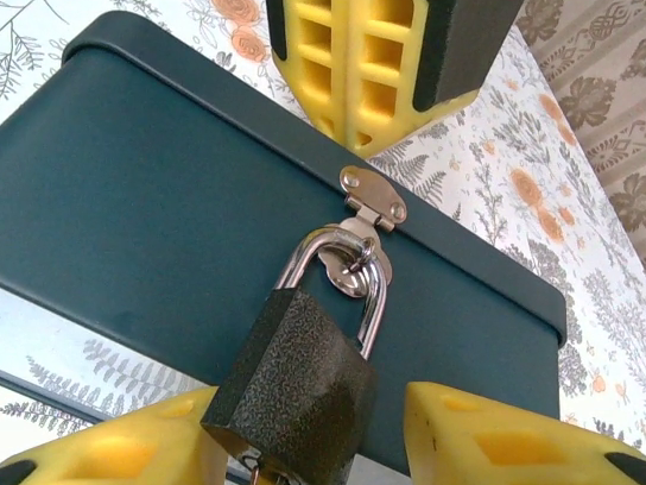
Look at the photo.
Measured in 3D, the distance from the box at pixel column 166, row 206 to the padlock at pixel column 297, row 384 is 4.8 cm.
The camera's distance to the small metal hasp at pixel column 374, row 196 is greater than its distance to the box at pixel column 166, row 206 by 2.4 cm.
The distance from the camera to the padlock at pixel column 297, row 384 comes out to 7.8 cm.
